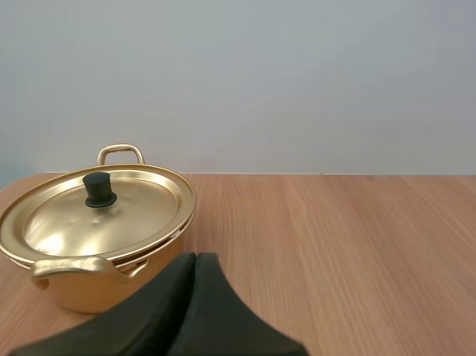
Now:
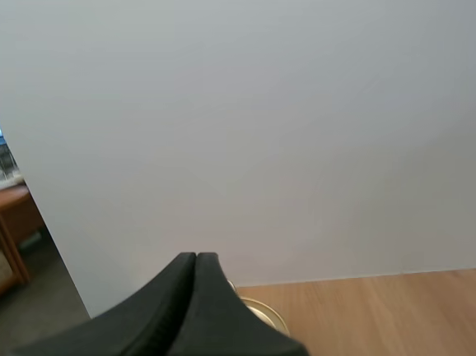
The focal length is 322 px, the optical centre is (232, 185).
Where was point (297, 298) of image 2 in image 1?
[213, 188]
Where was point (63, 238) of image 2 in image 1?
out of view
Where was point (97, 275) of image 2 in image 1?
out of view
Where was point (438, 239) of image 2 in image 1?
[362, 141]
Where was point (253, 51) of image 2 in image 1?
out of view
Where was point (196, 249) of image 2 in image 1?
[105, 125]
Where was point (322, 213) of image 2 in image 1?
[252, 96]
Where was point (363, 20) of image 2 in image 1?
out of view
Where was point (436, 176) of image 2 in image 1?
[375, 69]
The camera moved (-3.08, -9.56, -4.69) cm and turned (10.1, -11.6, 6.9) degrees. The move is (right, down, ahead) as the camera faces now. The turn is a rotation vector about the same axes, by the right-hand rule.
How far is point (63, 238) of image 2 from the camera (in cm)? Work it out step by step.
In image 1: out of view, so can't triangulate
Depth by eye ≈ 59.0 cm
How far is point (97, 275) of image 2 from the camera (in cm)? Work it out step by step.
In image 1: out of view, so can't triangulate
Depth by eye ≈ 61.2 cm
